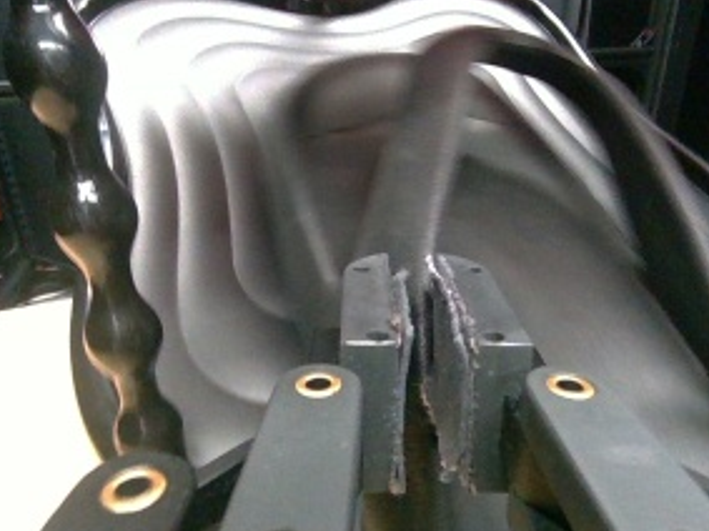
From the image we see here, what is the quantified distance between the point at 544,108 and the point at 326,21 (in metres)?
0.129

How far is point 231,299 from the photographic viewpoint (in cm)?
17.6

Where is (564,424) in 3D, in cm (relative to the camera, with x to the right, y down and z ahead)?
(2.5, 1.9, 6.3)

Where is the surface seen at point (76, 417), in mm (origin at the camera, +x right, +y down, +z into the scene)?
(-166, 90, 323)

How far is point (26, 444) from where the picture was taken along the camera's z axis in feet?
0.997

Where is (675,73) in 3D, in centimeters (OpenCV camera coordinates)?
(74.7, -44.7, 125.6)

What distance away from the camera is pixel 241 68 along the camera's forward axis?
26.4 centimetres

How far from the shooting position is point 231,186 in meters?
0.209

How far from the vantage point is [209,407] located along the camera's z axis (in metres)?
0.153

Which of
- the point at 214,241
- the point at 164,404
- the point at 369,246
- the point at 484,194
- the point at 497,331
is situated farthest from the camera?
the point at 484,194

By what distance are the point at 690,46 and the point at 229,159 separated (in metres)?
1.384

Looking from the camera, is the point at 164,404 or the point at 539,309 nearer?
the point at 164,404

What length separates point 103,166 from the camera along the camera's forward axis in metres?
0.098

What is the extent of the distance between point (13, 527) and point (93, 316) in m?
0.227

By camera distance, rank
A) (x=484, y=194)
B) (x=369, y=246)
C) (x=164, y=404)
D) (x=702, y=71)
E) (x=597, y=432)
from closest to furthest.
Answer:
(x=597, y=432), (x=164, y=404), (x=369, y=246), (x=484, y=194), (x=702, y=71)

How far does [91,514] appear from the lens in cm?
5.4

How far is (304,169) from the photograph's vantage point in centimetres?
19.9

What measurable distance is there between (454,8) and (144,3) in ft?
0.589

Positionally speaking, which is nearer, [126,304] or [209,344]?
[126,304]

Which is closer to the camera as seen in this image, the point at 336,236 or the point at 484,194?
the point at 336,236

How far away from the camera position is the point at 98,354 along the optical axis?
3.79 inches

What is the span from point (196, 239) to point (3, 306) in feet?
5.580

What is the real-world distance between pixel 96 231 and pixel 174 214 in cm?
10.1
